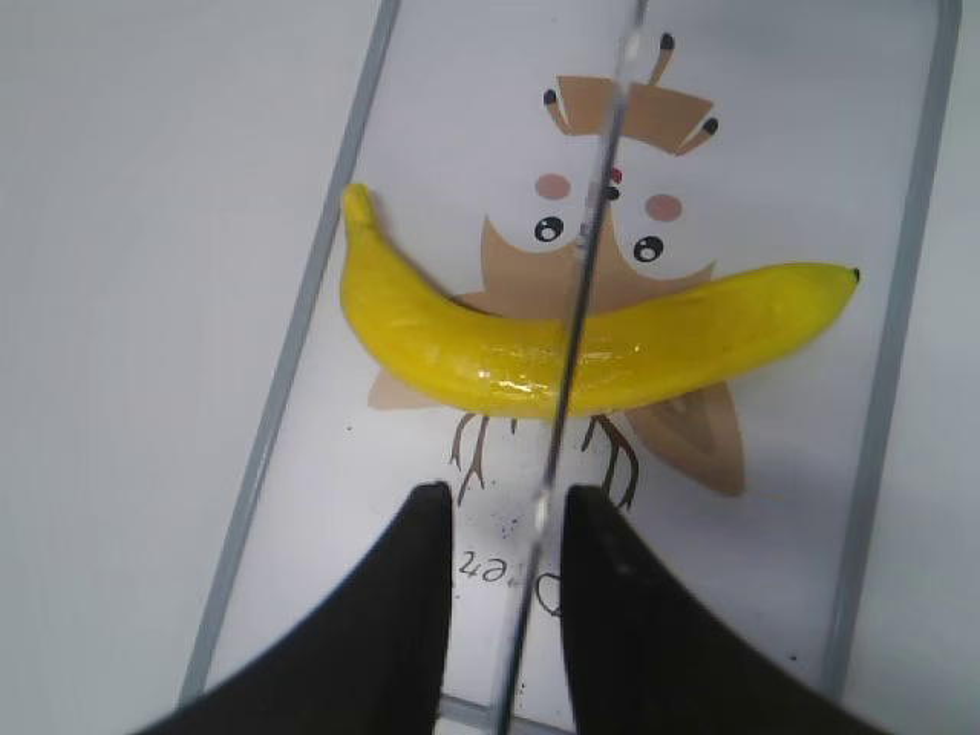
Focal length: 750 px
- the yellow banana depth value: 24.4 centimeters.
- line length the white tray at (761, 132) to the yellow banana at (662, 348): 10.4 centimeters.
